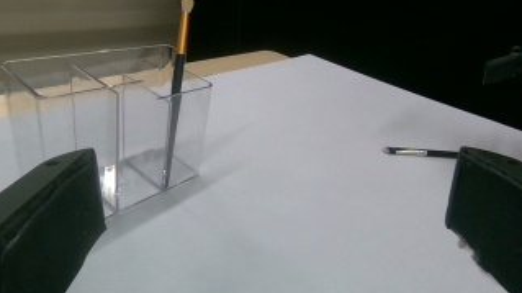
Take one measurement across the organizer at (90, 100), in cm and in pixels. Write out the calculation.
Physical size ≈ 12.9 cm
Edges: (15, 142), (204, 121)
Apparent size = √((204 − 15)² + (142 − 121)²) = 190 px
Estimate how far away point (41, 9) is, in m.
1.385
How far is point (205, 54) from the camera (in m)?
1.616
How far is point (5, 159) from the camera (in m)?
0.292
